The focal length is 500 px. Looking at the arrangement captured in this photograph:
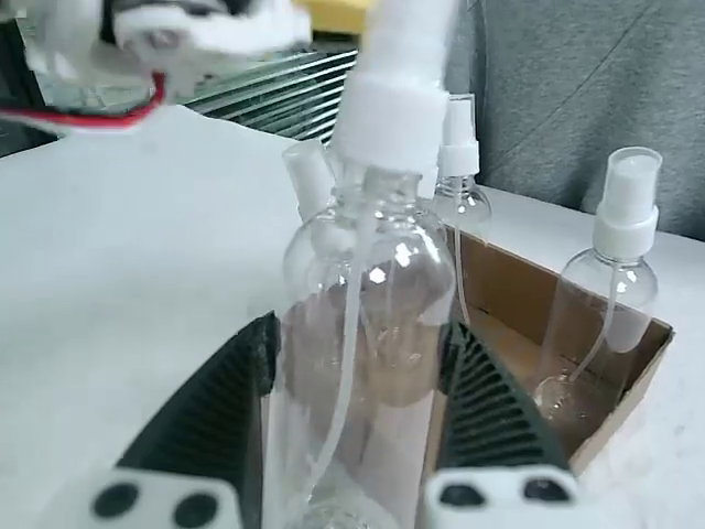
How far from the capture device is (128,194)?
19.59 inches

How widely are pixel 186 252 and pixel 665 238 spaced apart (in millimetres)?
420

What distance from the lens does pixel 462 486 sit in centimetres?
7.5

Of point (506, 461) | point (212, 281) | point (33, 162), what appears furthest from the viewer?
point (33, 162)

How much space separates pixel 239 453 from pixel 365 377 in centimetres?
4.5

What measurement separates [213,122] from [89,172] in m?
0.19

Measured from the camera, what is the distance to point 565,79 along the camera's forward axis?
41.7 centimetres

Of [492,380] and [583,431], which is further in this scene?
[583,431]

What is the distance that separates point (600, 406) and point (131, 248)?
14.40 inches

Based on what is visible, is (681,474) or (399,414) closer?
(399,414)

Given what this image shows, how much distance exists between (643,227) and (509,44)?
28.4 cm

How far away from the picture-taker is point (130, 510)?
0.222ft

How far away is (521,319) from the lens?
319 mm

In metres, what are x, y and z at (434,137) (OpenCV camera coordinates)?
(0.016, -0.029, 0.112)

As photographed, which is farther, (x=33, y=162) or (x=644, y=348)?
(x=33, y=162)

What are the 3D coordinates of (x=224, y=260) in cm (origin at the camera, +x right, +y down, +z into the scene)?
(-11.3, -0.3, 40.8)

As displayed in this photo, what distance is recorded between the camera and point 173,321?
1.128 feet

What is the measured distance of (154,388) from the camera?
0.29 m

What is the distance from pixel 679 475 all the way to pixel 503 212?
280 millimetres

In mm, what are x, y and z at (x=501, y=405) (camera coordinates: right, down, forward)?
(28, 28, 98)

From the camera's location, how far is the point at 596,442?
23.7cm

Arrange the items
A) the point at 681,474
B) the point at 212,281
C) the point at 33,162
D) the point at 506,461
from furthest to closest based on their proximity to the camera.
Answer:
the point at 33,162
the point at 212,281
the point at 681,474
the point at 506,461

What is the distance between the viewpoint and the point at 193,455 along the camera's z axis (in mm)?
84
